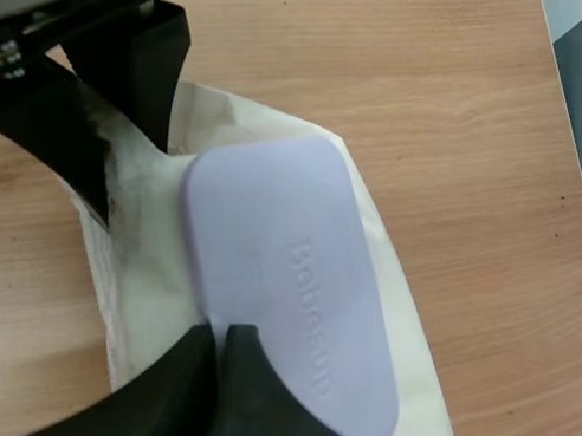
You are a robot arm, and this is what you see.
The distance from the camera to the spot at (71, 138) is 5.1 inches.
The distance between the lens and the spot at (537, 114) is 11.6 inches.
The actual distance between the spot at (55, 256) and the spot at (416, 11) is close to 9.5 inches.
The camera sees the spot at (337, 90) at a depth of 9.8 inches.
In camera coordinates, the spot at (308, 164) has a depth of 5.8 inches.
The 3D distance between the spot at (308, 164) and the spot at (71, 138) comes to 2.8 inches.
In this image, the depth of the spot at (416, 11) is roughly 10.9 inches.
